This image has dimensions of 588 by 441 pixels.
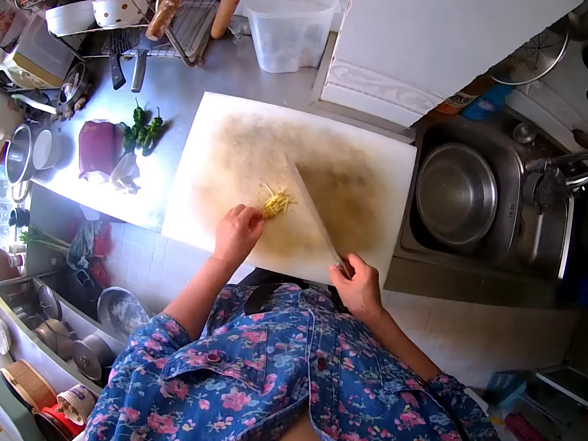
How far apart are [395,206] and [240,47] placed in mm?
552

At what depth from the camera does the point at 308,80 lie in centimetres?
57.4

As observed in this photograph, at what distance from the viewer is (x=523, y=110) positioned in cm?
53.1

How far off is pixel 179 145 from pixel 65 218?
1.313 m

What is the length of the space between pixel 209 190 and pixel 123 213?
0.780 feet

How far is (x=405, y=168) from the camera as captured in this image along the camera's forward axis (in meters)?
0.556

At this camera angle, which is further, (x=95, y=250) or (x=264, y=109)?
(x=95, y=250)

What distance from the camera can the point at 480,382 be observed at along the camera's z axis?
131.3 cm

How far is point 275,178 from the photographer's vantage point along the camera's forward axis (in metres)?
0.552

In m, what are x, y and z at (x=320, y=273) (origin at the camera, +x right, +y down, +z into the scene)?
(0.054, 0.111, 0.553)

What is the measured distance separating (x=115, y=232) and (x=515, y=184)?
1919mm

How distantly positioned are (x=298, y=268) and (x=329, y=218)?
123mm

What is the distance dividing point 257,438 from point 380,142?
22.15 inches

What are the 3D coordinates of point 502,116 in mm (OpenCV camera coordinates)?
(591, -290, 558)

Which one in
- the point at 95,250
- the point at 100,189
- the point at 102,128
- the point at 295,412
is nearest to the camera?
the point at 295,412

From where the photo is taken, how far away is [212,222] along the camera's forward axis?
21.68 inches

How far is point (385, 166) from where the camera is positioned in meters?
0.550

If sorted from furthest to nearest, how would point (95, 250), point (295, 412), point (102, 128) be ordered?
point (95, 250)
point (102, 128)
point (295, 412)

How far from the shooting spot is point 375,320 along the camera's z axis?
38.2cm

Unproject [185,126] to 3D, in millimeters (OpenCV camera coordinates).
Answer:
(-255, -212, 564)

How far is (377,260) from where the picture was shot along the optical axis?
549 mm

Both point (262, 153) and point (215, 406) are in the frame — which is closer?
point (215, 406)
